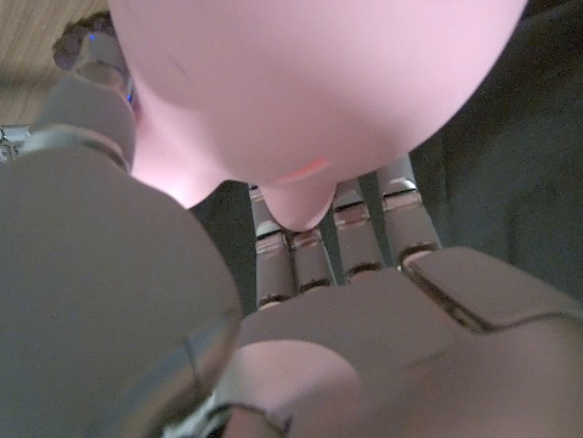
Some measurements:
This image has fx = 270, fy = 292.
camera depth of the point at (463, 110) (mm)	517
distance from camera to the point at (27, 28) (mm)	292
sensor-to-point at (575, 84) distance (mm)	442
